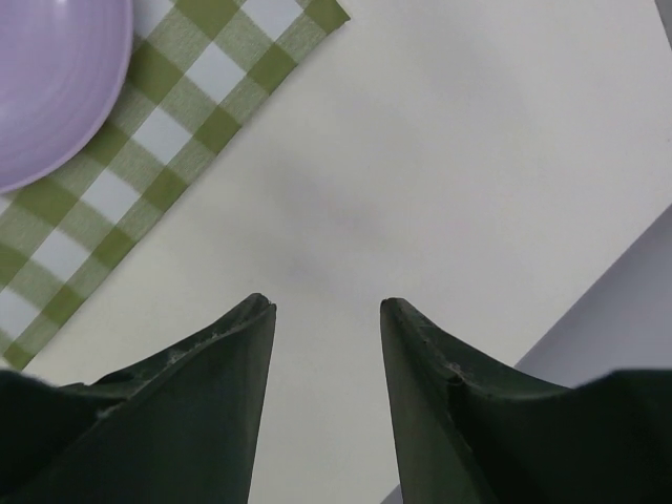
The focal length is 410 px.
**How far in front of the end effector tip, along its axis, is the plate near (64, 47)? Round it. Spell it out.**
thirteen centimetres

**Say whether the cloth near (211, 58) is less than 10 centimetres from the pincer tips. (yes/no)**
no

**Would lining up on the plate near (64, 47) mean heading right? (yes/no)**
no

